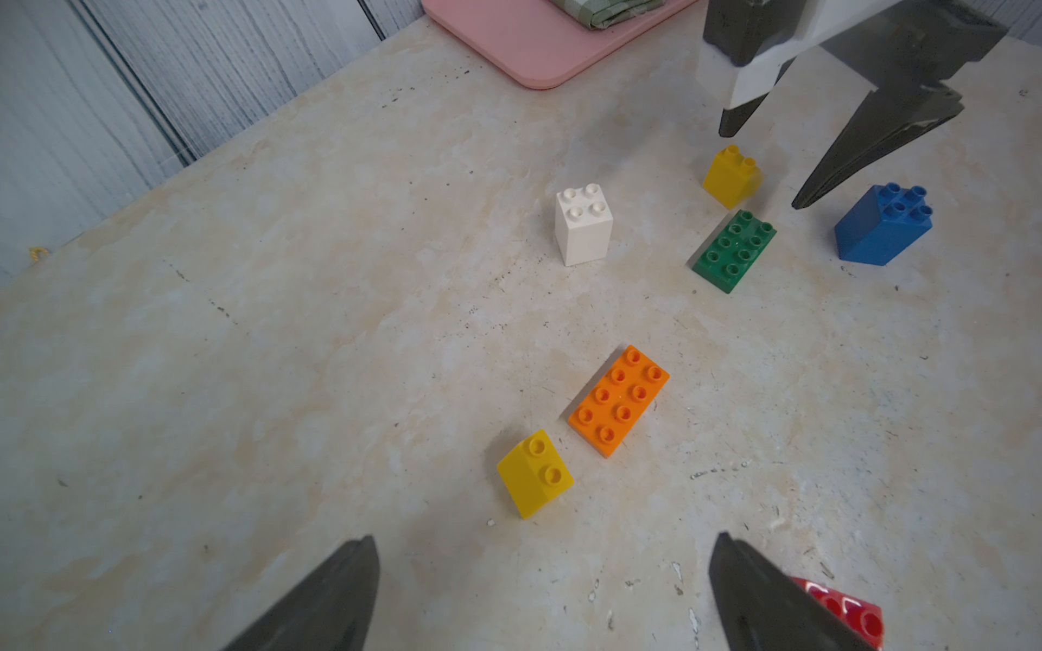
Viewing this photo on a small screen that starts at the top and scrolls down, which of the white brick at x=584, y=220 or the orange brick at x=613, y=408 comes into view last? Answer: The orange brick.
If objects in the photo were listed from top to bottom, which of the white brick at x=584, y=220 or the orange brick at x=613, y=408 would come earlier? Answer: The white brick.
